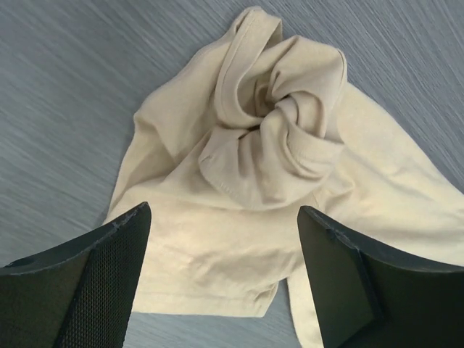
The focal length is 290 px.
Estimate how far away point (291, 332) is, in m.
0.324
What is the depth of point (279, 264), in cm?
29.0
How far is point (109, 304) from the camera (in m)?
0.098
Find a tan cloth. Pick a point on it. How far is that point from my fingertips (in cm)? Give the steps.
Where the fingertips would meet: at (226, 210), depth ~ 14.9 cm
Tan cloth: at (237, 145), depth ~ 20.6 cm
Forward = object depth - fingertip depth = 20.6 - 14.9 = 5.7 cm
Right of the fingertips ~ 0.7 cm
Down from the fingertips ~ -4.0 cm
Distance = sqrt(forward**2 + right**2 + down**2) = sqrt(5.7**2 + 0.7**2 + (-4.0)**2) = 7.0 cm
